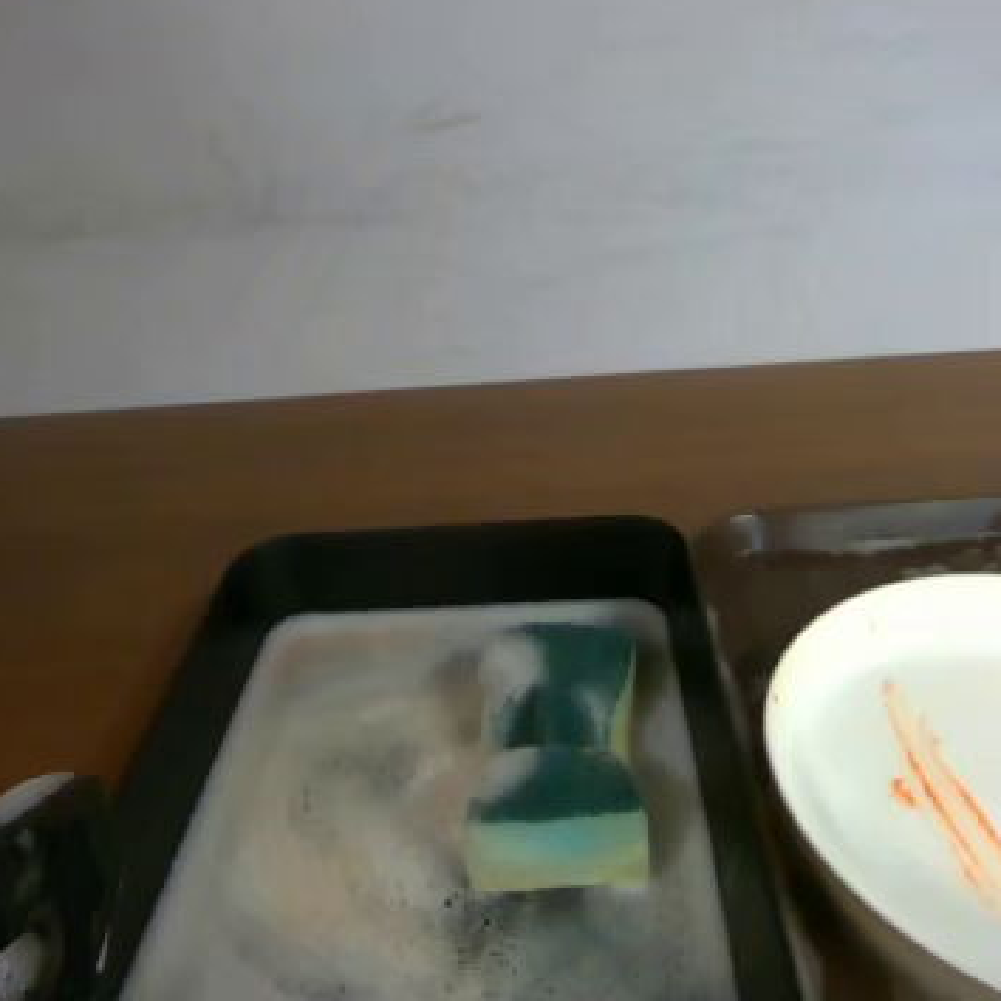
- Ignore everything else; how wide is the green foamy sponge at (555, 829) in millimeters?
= 51
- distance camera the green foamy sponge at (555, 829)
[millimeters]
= 264
